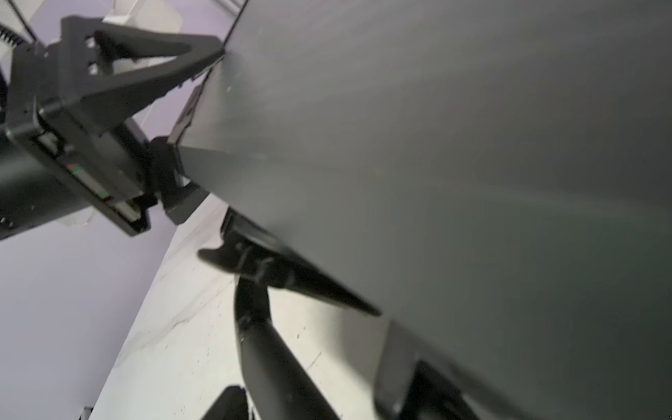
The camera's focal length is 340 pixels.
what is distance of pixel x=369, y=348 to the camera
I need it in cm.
15.7
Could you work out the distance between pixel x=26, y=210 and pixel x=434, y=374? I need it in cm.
24.3
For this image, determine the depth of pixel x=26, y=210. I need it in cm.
20.1
